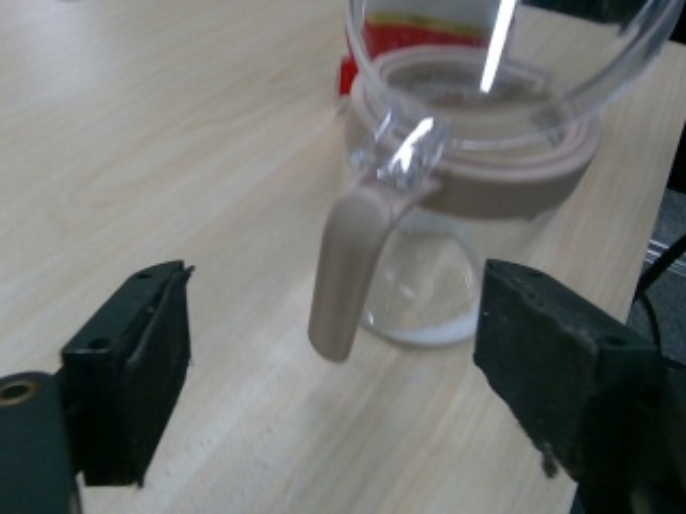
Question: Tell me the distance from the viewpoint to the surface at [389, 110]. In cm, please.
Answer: Around 14.4 cm.

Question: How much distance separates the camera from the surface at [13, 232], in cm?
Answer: Around 22.0 cm.

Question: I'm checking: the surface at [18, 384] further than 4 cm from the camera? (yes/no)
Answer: Yes.

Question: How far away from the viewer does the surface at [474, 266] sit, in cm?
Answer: Around 19.3 cm.

